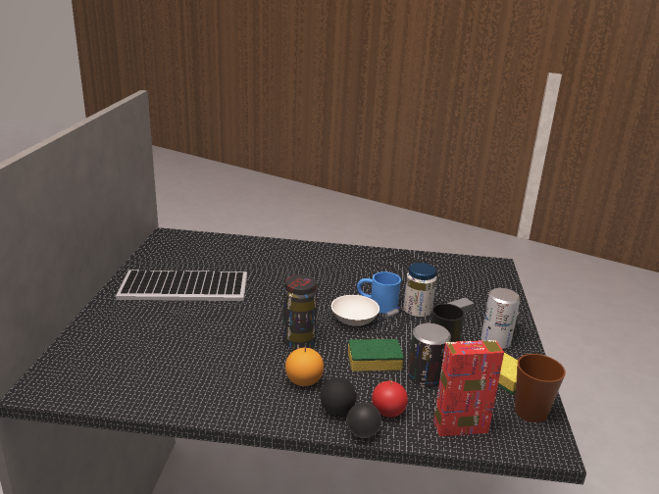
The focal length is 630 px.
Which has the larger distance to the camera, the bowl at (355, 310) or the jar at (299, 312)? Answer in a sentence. My answer is the bowl.
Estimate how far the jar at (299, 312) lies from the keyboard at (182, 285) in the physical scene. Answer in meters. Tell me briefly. About 0.39 metres apart.
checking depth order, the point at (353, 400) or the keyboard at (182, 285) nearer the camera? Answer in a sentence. The point at (353, 400) is closer.
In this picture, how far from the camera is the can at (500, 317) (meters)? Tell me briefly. About 1.34 metres from the camera.
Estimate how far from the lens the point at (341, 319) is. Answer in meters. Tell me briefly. Roughly 1.41 metres from the viewpoint.
